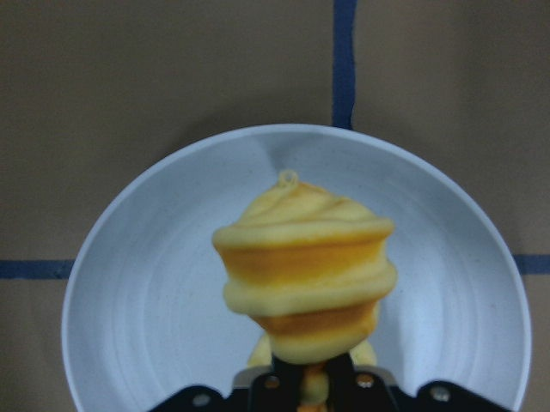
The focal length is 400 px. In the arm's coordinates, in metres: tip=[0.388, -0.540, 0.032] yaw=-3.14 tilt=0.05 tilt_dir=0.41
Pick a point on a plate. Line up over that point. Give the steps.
Plate: pixel (149, 330)
Where the gripper would land: (306, 350)
Error right in the picture ≈ -0.074 m
Error up in the picture ≈ -0.003 m
Picture right, in the arm's axes = (cos(yaw), sin(yaw)) = (cos(-3.14), sin(-3.14)) = (-1.000, -0.002)
Picture up, in the arm's axes = (-sin(yaw), cos(yaw)) = (0.002, -1.000)
Move = error right · picture right + error up · picture up = -0.074 · (-1.000, -0.002) + (-0.003) · (0.002, -1.000) = (0.074, 0.003) m
Target = tip + move = (0.388, -0.540) + (0.074, 0.003) = (0.462, -0.537) m
Length of the move = √(0.074² + 0.003²) = 0.074 m
Lined up already (within 0.02 m)? 0.074 ≥ 0.02, so no
